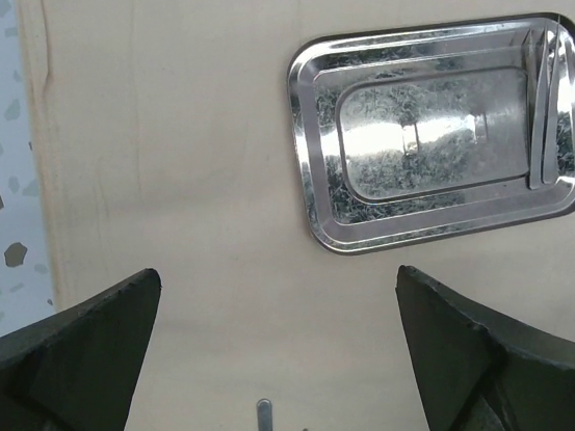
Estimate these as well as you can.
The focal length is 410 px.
Question: Depth reading at pixel <195, 114>?
Answer: around 29.7 centimeters

Question: If I drew a straight line from pixel <195, 114> to pixel <230, 37>, how long would it be?
Answer: around 6.2 centimeters

Question: I want to know how far pixel <144, 163> is from the camera.
Answer: around 29.7 centimeters

Question: Camera-to-pixel <280, 239> range?
Answer: around 31.3 centimeters

Question: How far would I have to move to get from pixel <395, 337> to pixel <144, 163> in a straight line?
Answer: around 23.9 centimeters

Question: is pixel <395, 337> closer than 82 centimeters to the camera
Answer yes or no.
Answer: yes

